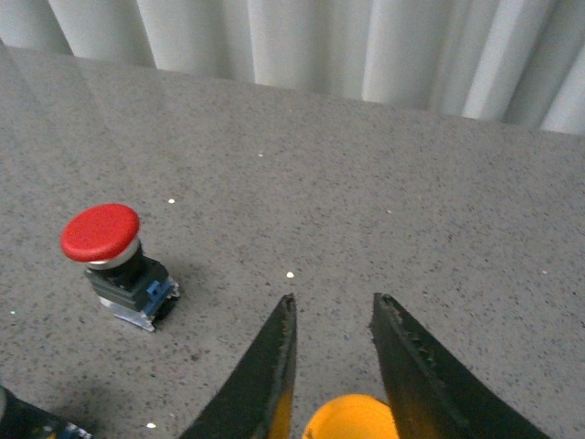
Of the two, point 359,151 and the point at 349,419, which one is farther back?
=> point 359,151
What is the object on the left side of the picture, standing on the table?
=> It is a push button with a round red top and a dark base.
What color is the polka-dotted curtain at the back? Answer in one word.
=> Plain
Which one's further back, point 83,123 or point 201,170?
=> point 83,123
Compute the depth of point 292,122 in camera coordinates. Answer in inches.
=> approximately 15.7 inches
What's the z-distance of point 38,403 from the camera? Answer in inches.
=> approximately 7.8 inches
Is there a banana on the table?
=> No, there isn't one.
